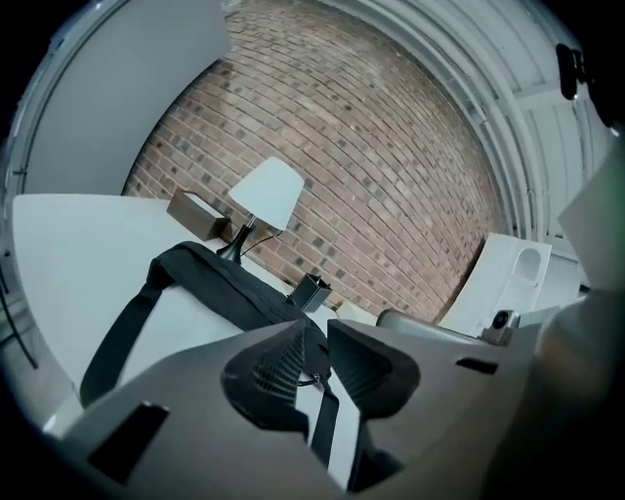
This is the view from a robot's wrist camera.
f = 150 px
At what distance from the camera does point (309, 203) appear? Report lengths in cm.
Roughly 60.2 cm.
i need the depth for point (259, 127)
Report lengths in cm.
Estimated at 49.9 cm.
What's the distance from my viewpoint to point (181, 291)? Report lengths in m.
Somewhere near 0.242 m.
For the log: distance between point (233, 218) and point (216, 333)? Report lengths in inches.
It comes to 18.4 in.
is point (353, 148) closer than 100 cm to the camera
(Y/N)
Y
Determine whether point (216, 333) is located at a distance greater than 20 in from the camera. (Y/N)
N
